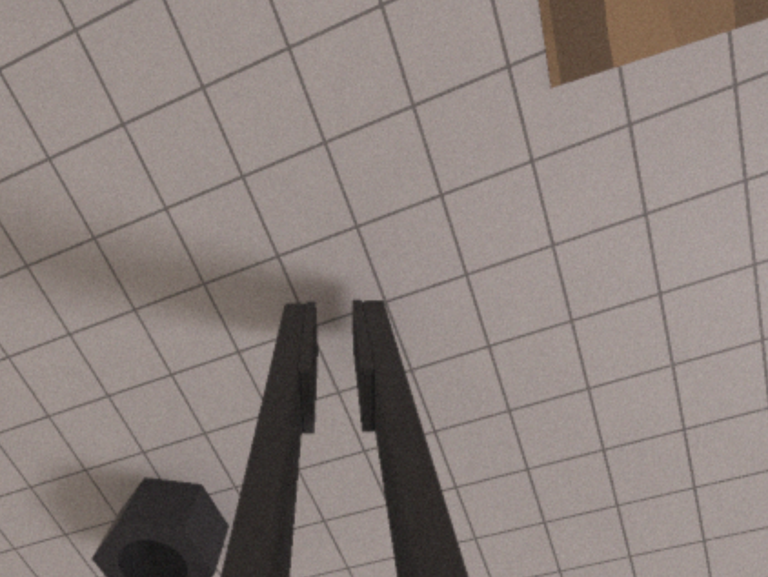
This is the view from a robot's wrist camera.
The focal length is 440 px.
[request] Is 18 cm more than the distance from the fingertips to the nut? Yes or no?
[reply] yes
